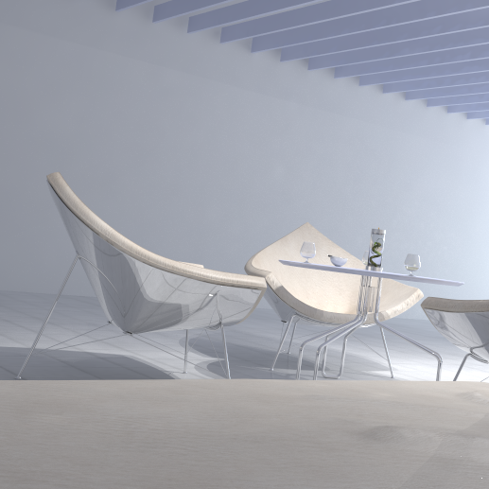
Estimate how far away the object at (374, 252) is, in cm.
367.7
